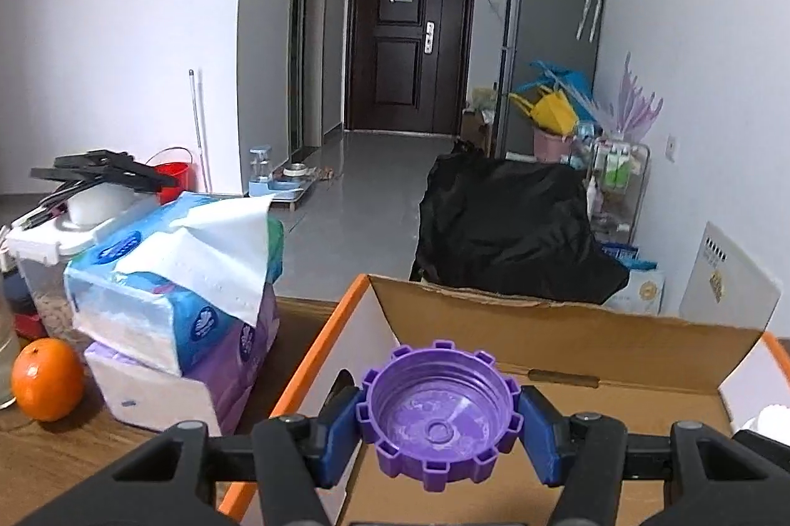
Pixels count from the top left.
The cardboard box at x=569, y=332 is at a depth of 33.7 centimeters.
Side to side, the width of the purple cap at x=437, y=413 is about 4.7 centimeters.
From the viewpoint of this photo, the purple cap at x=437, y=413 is 15.1 centimeters away.
